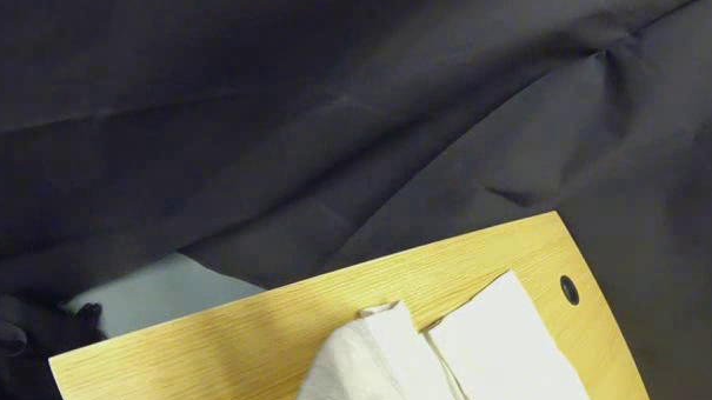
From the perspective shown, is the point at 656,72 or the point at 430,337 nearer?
the point at 430,337

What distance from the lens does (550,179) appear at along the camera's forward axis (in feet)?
1.897

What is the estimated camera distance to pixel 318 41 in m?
0.420

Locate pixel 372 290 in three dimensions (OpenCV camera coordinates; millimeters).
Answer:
(13, 83, 297)

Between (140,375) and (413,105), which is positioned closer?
(140,375)

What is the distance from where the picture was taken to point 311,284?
27.2 centimetres

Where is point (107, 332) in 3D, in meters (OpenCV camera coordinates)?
(-0.577, 0.286, 0.672)

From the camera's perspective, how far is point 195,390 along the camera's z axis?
181 mm

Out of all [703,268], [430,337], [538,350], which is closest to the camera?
[430,337]

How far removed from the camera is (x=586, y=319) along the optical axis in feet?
1.639

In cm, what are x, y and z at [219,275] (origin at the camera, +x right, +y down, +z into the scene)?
(-36.3, 20.7, 93.0)

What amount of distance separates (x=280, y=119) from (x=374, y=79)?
0.479ft

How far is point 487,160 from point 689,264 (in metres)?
0.416

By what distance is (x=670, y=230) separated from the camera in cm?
48.8

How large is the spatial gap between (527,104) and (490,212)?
0.220 metres

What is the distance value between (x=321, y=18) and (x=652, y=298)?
0.733m

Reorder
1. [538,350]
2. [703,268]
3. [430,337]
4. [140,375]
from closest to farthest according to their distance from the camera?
[140,375]
[430,337]
[538,350]
[703,268]

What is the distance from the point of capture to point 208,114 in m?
0.472

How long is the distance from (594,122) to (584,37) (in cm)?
16.7

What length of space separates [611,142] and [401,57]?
1.218 feet

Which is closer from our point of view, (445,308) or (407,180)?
(445,308)

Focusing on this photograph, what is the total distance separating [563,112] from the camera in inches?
20.99

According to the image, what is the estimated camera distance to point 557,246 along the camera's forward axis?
0.588m
